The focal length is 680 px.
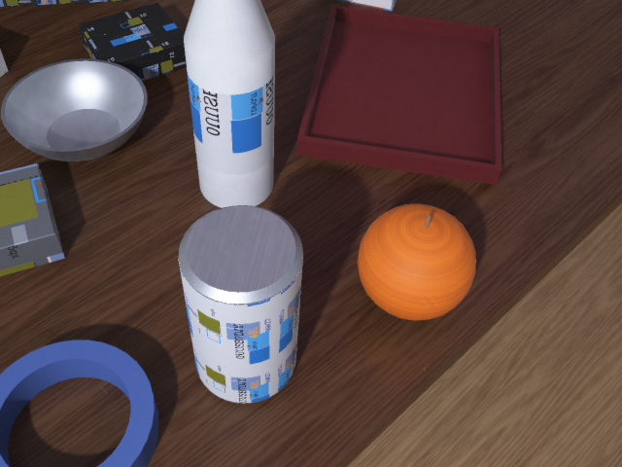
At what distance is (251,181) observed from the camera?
1.690 ft

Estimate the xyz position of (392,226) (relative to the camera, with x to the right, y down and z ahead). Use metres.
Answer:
(0.053, -0.005, 0.442)

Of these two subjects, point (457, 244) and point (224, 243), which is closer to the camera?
point (224, 243)

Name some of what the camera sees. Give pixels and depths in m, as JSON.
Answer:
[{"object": "box", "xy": [136, 41], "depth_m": 0.621}, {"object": "bowl", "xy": [75, 109], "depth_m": 0.593}]

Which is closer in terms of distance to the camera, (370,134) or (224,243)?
(224,243)

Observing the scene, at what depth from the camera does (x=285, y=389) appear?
1.445ft

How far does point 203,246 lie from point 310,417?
143mm

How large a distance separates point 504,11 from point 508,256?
0.341 m

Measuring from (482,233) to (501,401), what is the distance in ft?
2.278

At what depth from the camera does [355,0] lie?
727 mm

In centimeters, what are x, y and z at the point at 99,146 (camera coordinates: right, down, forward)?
(-16.3, -6.7, 52.2)

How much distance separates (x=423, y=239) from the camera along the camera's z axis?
0.431 metres

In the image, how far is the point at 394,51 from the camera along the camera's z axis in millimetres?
674

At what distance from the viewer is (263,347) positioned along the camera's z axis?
380mm

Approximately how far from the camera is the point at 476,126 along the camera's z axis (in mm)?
608

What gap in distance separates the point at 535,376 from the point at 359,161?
0.760 m

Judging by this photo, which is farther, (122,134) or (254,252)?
(122,134)

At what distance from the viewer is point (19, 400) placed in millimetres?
417
